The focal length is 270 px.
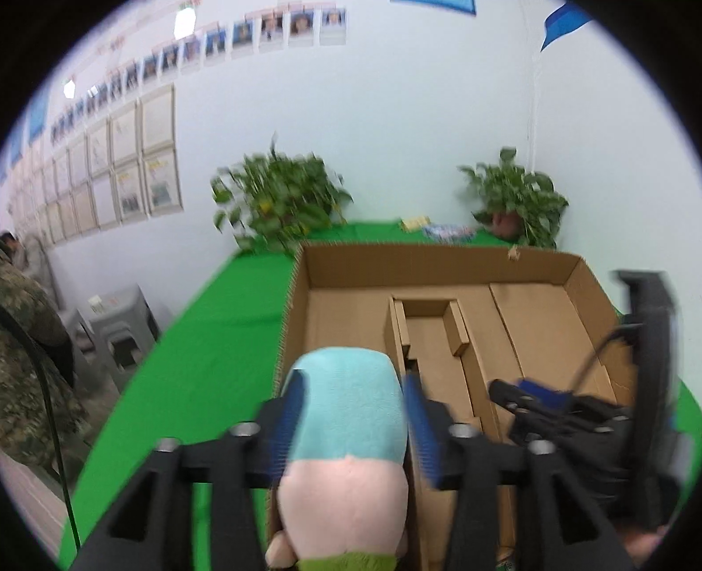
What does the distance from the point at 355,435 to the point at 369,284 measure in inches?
10.31

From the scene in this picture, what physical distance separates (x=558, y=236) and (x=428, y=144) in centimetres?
67.6

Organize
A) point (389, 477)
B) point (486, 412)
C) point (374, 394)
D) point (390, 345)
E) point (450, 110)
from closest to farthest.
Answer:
point (389, 477), point (374, 394), point (486, 412), point (390, 345), point (450, 110)

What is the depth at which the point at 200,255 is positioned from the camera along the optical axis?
1.278 m

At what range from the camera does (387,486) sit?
137 mm

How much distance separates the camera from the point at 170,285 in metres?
1.348

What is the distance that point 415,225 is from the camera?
114.1 cm

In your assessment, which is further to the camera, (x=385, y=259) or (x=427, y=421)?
(x=385, y=259)

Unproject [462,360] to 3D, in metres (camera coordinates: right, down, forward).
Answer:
(0.118, 0.079, 0.263)

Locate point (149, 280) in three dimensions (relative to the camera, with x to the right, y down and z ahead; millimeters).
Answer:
(-1234, -55, 1330)

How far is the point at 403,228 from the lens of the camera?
110.2cm

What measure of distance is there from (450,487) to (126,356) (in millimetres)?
1551

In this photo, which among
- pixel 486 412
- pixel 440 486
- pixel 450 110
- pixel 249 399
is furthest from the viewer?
pixel 450 110

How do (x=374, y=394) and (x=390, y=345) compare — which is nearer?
(x=374, y=394)

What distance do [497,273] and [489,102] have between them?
104.5 cm

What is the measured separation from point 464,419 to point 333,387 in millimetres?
137

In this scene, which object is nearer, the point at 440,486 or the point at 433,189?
the point at 440,486

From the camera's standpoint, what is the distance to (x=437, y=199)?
115.6 centimetres

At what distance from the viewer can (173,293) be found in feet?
4.494

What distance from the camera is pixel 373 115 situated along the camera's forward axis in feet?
3.245

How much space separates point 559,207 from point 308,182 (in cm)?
98.8

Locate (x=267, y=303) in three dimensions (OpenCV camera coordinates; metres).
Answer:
(-0.180, 0.037, 0.562)

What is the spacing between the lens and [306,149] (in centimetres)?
106.3
